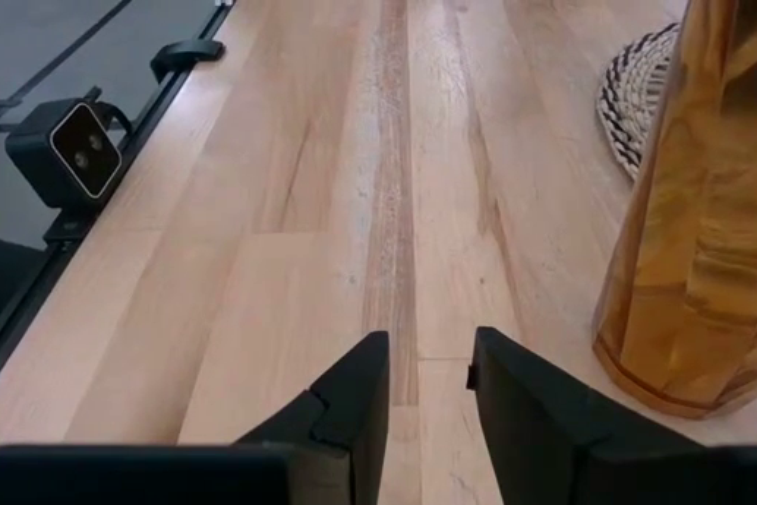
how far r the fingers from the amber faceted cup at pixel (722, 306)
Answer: 3.8 inches in a straight line.
